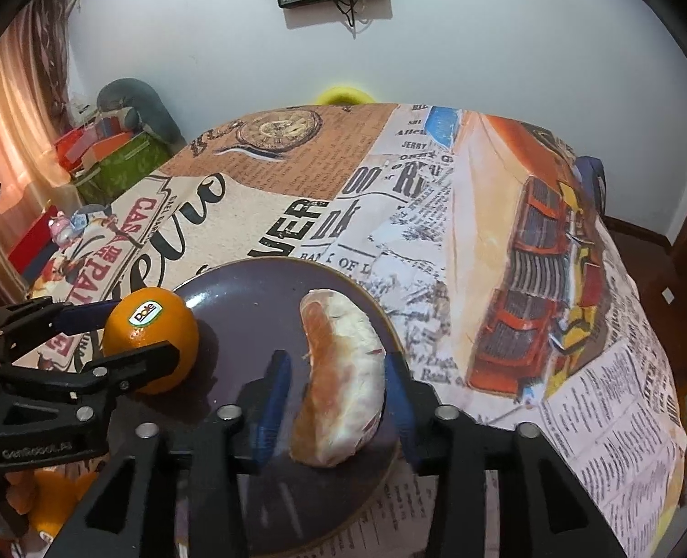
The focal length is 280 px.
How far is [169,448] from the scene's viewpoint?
0.057m

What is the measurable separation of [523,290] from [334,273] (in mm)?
138

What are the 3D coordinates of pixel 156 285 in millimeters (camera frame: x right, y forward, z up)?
(-173, 220, -5)

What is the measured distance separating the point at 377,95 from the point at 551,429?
1.193 metres

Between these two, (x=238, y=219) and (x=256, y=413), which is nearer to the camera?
(x=256, y=413)

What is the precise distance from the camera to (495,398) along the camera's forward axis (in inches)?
5.12

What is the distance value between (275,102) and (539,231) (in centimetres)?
121.3

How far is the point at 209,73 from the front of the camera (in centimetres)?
93.5

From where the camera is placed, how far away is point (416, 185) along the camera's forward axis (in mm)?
265

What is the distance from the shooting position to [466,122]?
32.7cm

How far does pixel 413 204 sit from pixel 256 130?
28.5 centimetres

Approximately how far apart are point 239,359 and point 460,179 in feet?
0.853

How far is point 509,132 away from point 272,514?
46.4cm

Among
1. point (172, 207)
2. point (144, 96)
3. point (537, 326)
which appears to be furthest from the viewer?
point (144, 96)

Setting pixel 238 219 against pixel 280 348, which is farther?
pixel 238 219

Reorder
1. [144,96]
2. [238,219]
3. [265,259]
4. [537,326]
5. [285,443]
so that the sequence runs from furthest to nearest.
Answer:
[144,96] > [238,219] > [265,259] > [537,326] > [285,443]

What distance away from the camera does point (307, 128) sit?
384mm

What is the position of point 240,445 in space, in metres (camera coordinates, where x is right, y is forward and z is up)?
(-0.028, 0.063, -0.045)

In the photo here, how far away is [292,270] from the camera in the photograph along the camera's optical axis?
196mm

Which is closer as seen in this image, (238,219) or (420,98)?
(238,219)

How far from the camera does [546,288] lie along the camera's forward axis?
17.2cm

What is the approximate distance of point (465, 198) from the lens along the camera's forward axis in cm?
24.3

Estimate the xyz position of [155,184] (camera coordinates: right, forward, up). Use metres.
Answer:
(-0.286, 0.345, 0.149)
